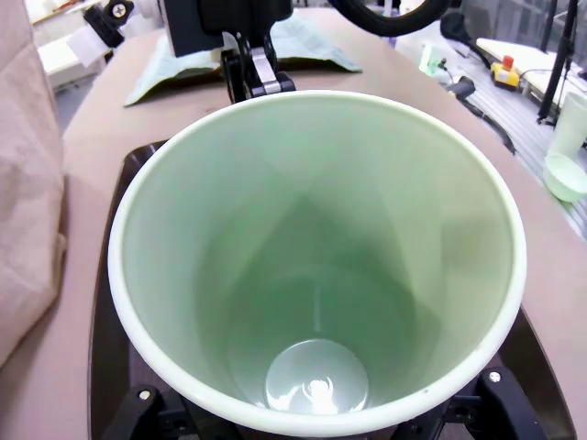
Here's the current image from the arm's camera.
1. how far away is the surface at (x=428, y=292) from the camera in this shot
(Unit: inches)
Approximately 4.9 in
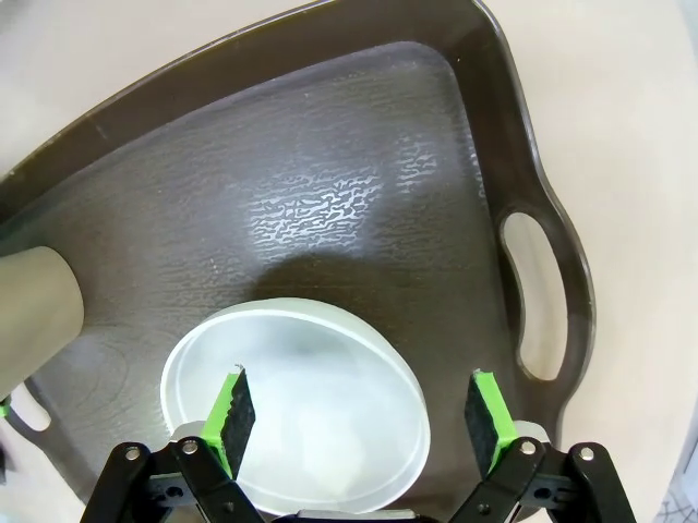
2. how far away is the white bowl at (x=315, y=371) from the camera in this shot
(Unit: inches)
Approximately 7.2 in
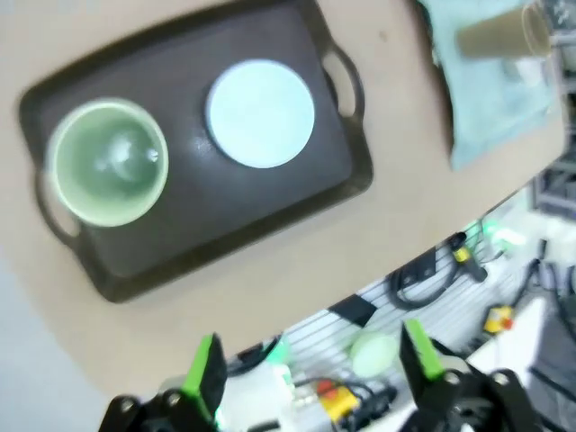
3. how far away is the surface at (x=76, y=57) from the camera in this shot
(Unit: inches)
Approximately 10.8 in
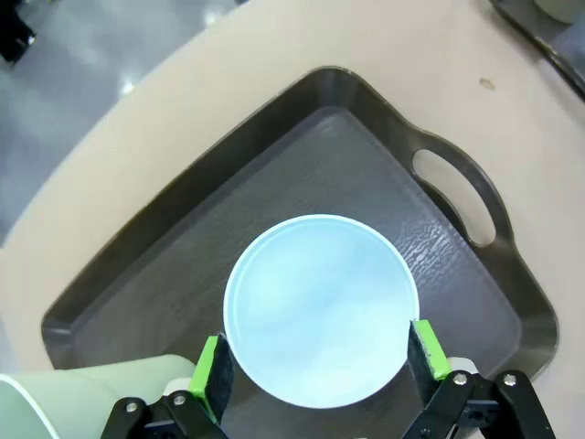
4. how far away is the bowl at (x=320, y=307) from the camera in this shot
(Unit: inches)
Approximately 7.4 in
